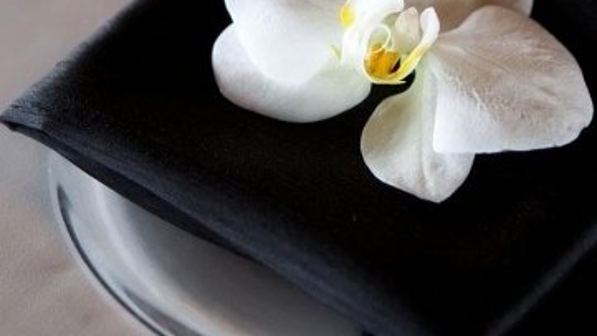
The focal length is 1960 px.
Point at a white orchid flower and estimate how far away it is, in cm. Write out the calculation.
Location: (399, 42)
Endpoints: (230, 25), (587, 91)
Size in the image = sqrt((587 - 230)^2 + (91 - 25)^2) = 363 px
Real size ≈ 9.1 cm
Distance from the camera = focal length * real size / size in the image = 1960 * 9.1 / 363 = 49.1 cm
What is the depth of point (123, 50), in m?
0.50
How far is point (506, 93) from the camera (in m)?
0.48
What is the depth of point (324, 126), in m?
0.49
